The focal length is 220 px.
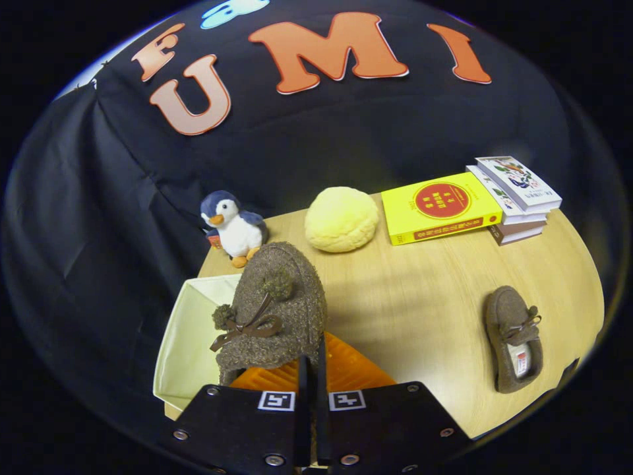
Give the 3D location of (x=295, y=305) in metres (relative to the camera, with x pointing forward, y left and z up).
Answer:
(0.128, 0.013, -0.048)

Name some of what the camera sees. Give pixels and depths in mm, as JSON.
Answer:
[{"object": "storage box", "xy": [185, 337], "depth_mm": 287}, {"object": "table", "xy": [413, 303], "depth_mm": 357}]

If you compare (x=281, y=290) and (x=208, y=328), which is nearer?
(x=281, y=290)

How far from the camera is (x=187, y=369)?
9.94 inches

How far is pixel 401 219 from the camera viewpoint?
46.2cm

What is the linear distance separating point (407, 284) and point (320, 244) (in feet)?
0.67

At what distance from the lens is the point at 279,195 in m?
0.78

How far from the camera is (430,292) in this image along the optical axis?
358mm

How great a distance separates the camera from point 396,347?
30.9 cm

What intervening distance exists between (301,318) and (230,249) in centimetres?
48.5

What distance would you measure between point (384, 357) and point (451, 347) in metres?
0.12

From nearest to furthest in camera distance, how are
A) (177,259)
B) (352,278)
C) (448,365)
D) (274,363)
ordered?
(274,363)
(448,365)
(352,278)
(177,259)

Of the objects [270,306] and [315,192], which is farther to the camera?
[315,192]

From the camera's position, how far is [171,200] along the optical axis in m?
0.81

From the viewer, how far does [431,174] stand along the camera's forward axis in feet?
1.99

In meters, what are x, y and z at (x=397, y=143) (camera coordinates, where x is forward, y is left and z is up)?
(0.551, -0.238, 0.319)

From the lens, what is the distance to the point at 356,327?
0.36 meters

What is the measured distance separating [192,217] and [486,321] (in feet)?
3.68
